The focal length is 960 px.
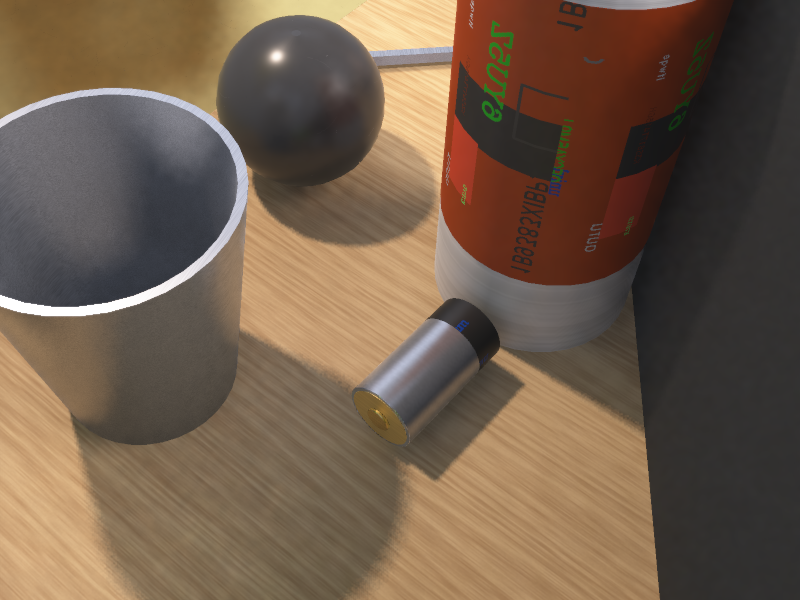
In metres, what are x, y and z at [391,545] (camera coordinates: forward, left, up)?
(0.308, 0.003, -0.079)

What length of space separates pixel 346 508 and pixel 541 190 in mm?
121

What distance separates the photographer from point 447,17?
0.472 m

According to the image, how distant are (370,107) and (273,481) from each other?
0.474 feet

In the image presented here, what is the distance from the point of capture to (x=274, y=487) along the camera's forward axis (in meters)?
0.319

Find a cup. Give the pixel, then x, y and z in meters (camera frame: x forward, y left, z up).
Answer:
(115, 235), at (0.334, 0.099, 0.022)

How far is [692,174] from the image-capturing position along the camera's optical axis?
0.299 metres

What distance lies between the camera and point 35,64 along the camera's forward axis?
5.711 feet

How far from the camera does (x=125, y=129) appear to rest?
0.305 meters

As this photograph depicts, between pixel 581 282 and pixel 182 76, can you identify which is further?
pixel 182 76

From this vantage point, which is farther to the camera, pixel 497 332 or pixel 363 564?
pixel 497 332

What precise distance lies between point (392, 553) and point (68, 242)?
0.491ft

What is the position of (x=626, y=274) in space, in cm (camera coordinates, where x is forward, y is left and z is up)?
(33.6, -7.9, 0.9)

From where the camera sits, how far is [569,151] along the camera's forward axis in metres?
0.274

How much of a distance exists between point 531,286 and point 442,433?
0.059 m

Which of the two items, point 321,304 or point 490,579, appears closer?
point 490,579

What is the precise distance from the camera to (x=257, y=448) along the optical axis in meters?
0.328

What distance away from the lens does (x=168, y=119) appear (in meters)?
0.299
